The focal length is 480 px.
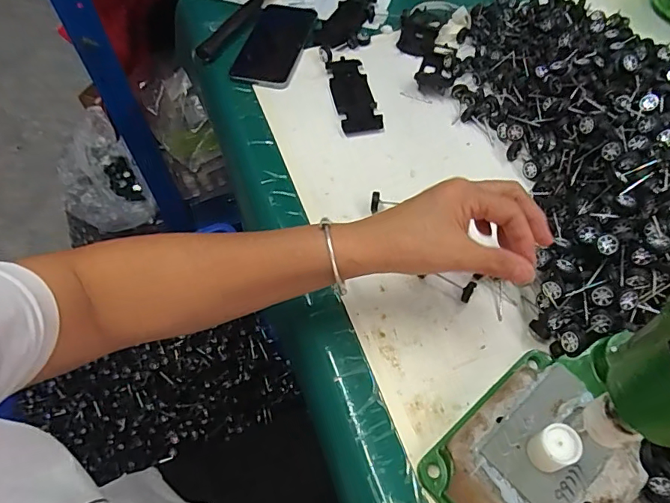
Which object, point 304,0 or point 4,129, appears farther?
point 4,129

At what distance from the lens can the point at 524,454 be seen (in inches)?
12.56

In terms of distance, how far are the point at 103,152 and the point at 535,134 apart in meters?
1.129

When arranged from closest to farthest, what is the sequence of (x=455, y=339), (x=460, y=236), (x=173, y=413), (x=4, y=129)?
(x=460, y=236), (x=455, y=339), (x=173, y=413), (x=4, y=129)

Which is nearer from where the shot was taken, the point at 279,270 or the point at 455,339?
the point at 279,270

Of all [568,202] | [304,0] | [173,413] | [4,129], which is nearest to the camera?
[568,202]

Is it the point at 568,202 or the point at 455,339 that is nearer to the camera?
the point at 455,339

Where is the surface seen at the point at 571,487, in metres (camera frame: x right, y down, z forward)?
(0.157, 0.157, 0.306)

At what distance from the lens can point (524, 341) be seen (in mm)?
406

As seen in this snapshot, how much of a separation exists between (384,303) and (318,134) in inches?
8.70

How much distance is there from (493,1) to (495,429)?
586 mm

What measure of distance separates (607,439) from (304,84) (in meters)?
0.504

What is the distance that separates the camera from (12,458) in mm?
250

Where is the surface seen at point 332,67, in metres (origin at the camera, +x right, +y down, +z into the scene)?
(-0.003, -0.230, 0.605)

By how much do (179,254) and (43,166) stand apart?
160.6 cm

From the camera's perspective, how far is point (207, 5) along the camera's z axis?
2.387 ft

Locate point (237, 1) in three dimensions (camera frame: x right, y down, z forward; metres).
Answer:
(-0.143, -0.368, 0.725)

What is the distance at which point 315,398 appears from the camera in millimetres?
500

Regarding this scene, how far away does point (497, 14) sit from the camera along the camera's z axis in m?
0.648

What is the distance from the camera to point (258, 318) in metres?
1.028

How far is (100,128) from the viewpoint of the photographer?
1.319m

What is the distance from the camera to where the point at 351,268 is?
34.6 cm

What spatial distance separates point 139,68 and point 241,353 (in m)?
0.553
